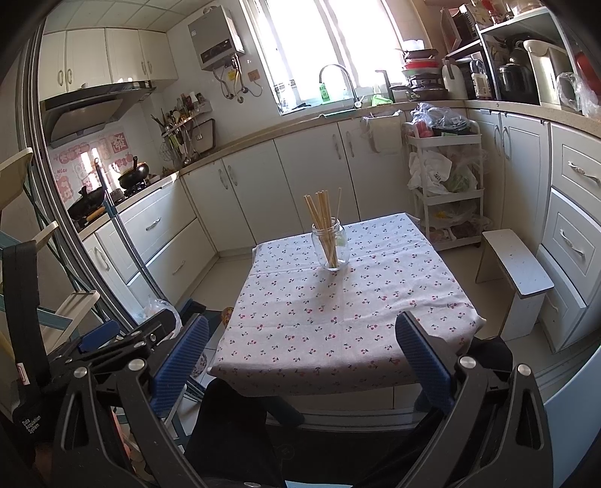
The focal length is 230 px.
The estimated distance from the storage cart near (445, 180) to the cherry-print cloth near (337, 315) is 82.4 cm.
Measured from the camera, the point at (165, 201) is 129.8 cm away.
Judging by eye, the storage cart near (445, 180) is 85.0 cm from the camera.
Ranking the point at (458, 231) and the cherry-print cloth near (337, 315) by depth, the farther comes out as the point at (458, 231).
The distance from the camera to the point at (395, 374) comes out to 32.5 cm.
